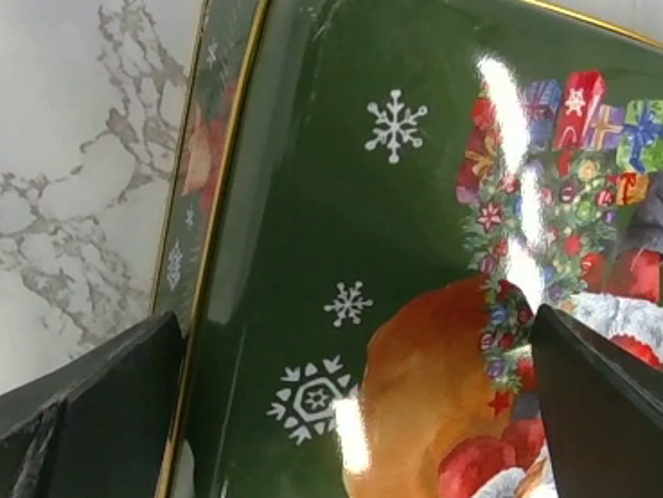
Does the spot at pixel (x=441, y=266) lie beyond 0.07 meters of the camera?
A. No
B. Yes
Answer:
B
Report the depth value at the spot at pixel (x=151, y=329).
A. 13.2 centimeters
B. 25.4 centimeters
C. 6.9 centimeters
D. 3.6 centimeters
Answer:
A
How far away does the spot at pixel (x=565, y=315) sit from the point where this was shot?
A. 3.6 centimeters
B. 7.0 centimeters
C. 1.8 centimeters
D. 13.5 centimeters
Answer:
D
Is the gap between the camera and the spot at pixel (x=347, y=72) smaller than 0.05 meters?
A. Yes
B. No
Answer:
B
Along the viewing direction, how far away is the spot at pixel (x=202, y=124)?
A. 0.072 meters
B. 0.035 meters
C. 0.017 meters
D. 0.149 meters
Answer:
D
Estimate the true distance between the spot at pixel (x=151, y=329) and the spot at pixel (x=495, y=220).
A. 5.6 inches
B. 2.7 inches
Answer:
B
